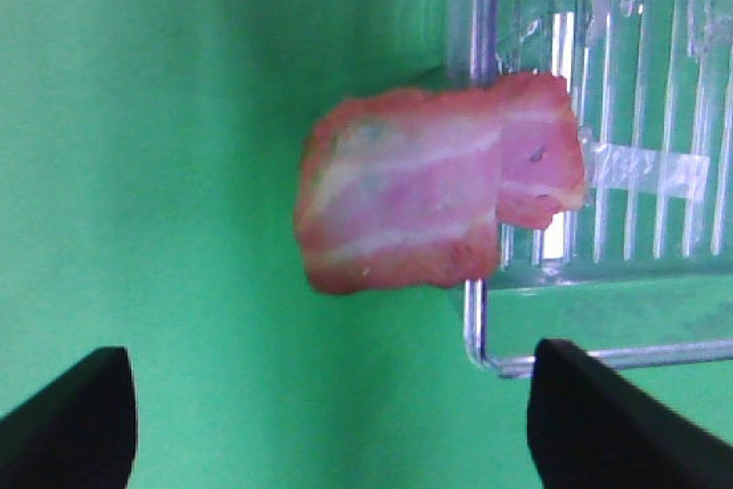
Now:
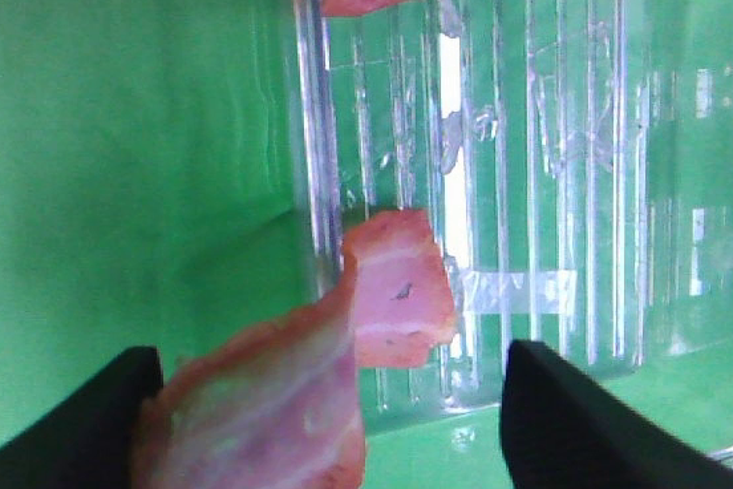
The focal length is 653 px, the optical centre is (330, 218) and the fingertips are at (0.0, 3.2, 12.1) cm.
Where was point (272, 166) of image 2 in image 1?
[427, 23]
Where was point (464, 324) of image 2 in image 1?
[591, 195]
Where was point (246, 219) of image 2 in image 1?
[399, 71]
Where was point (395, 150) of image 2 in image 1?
[543, 18]
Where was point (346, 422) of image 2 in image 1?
[480, 212]
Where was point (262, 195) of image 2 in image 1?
[415, 50]
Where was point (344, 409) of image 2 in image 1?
[479, 199]
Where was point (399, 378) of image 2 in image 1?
[524, 237]
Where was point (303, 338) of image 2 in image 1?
[448, 117]
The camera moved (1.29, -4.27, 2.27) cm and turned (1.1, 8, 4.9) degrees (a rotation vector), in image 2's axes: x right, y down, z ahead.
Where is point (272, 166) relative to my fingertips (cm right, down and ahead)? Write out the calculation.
In image 1: (427, 23)
Lens distortion: small
Corrected for the turn = (427, 23) rotated by (-1.1, -8, -4.9) degrees = (319, 35)
Parallax in y = 35 − 166 = -131 px
Pixels from centre = 35 − 218 = -183 px
Depth = (focal length × move down − pixels from centre × move ahead) ÷ parallax = (653 × (-4.27) − (-183) × 2.27) ÷ (-131) = (-2788.31 − (-415.41)) ÷ (-131) = -2372.9 ÷ (-131) = 18.1 cm
Right of the camera = (x − centre x) × depth ÷ focal length = (272 − 330) × 18.1 ÷ 653 = -1.6 cm
Down from the camera = (y − centre y) × depth ÷ focal length = (166 − 218) × 18.1 ÷ 653 = -1.4 cm
From the fingertips = (right, down, depth) − fingertips = (-1.6, -1.4, 18.1) − (0.0, 3.2, 12.1) = (-1.6, -4.6, 6.0) cm
Between the fingers? no
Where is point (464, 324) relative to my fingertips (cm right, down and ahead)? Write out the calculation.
In image 1: (591, 195)
Lens distortion: small
Corrected for the turn = (591, 195) rotated by (-1.1, -8, -4.9) degrees = (488, 191)
Parallax in y = 191 − 324 = -133 px
Pixels from centre = 191 − 218 = -27 px
Depth = (focal length × move down − pixels from centre × move ahead) ÷ parallax = (653 × (-4.27) − (-27) × 2.27) ÷ (-133) = (-2788.31 − (-61.29)) ÷ (-133) = -2727.02 ÷ (-133) = 20.5 cm
Right of the camera = (x − centre x) × depth ÷ focal length = (464 − 330) × 20.5 ÷ 653 = 4.2 cm
Down from the camera = (y − centre y) × depth ÷ focal length = (324 − 218) × 20.5 ÷ 653 = 3.3 cm
From the fingertips = (right, down, depth) − fingertips = (4.2, 3.3, 20.5) − (0.0, 3.2, 12.1) = (4.2, 0.1, 8.4) cm
Between the fingers? no
